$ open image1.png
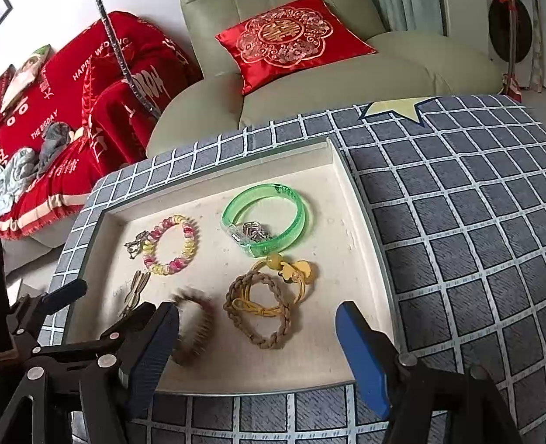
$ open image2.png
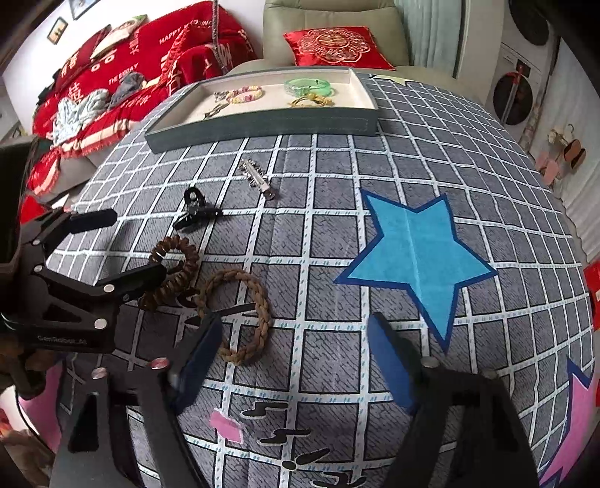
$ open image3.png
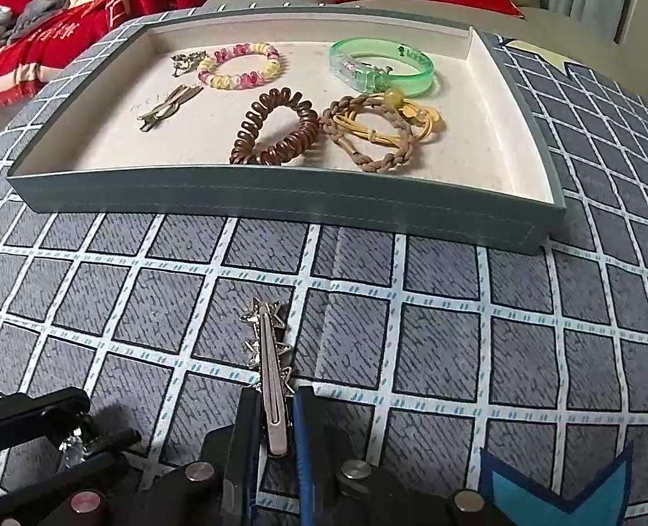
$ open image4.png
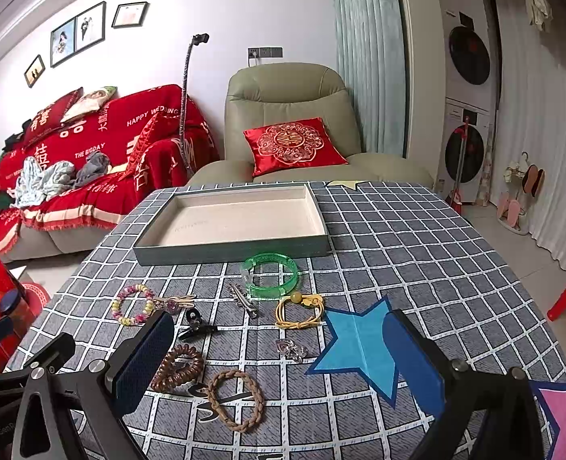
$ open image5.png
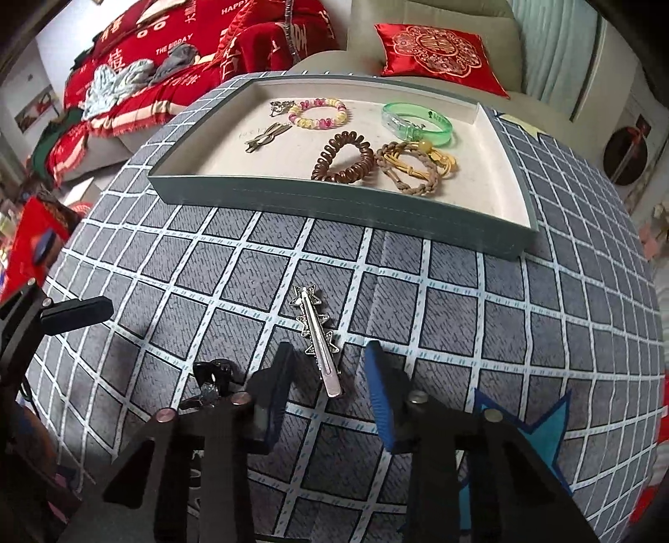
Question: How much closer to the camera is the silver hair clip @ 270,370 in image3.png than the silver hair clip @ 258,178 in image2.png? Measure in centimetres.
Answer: 6.1 cm

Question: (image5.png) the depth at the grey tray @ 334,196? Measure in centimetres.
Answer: around 14.3 cm

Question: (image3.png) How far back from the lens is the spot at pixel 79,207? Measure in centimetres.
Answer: around 17.3 cm

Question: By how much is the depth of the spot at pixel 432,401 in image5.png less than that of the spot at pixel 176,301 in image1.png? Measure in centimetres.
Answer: 14.4 cm

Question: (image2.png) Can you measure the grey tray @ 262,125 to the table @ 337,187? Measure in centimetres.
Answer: around 11.8 cm

